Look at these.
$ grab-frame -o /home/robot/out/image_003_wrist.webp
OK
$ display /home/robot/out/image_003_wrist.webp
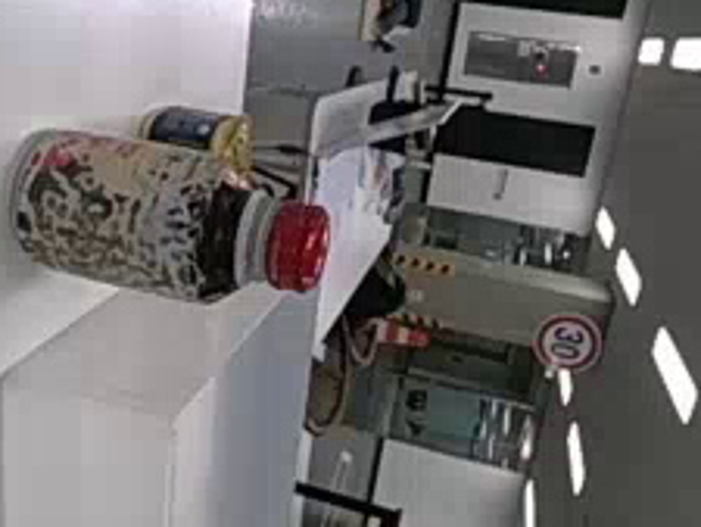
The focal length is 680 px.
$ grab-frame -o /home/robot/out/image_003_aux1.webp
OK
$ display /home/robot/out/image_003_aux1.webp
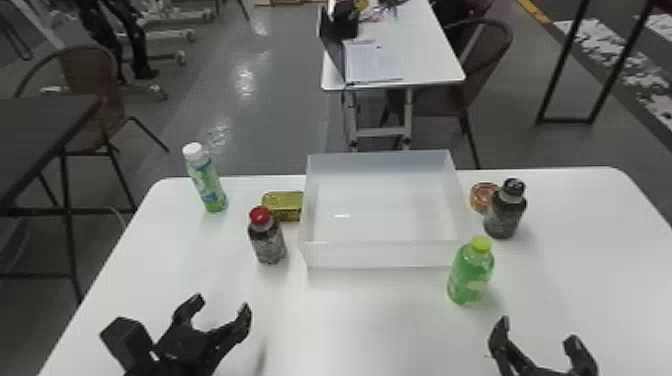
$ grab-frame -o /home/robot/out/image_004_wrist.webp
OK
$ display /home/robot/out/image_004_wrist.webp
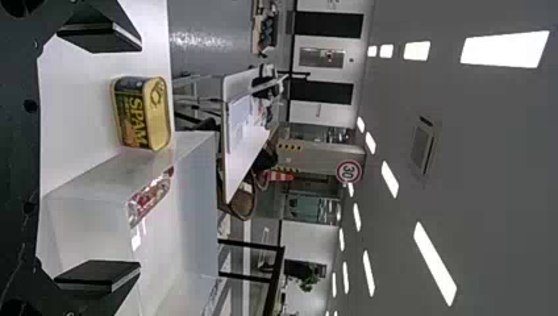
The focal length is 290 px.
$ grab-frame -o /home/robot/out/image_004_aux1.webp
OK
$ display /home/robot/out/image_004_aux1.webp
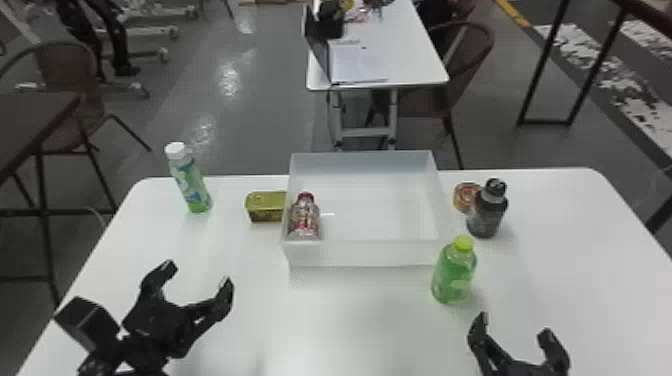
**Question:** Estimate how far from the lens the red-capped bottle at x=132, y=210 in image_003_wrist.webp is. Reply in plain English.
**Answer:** That's 26.1 cm.

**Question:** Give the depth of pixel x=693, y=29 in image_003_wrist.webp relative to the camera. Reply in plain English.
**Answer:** The depth is 678.2 cm.

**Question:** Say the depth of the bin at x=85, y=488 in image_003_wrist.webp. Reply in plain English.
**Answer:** It's about 30.1 cm away.

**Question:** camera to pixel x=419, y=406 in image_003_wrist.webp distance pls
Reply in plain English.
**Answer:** 1046.0 cm from the camera.

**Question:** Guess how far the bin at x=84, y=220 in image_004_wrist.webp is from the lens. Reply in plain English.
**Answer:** I'd say 28.2 cm.

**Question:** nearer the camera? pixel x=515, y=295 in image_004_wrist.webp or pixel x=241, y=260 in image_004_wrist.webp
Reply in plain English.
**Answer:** Pretty sure it's pixel x=515, y=295 in image_004_wrist.webp.

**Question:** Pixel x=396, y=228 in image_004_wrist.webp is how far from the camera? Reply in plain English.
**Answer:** 503.3 cm or so.

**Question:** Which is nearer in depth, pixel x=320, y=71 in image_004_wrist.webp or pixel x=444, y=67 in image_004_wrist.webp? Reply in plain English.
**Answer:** Pixel x=444, y=67 in image_004_wrist.webp.

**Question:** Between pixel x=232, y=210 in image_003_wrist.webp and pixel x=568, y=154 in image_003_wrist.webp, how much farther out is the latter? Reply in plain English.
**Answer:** Pixel x=568, y=154 in image_003_wrist.webp is farther by 899.3 cm.

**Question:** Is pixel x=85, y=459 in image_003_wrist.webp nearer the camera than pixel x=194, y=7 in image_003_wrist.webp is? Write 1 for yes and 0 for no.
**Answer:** 1

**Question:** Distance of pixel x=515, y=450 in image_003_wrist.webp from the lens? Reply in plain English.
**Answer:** That's 1020.2 cm.

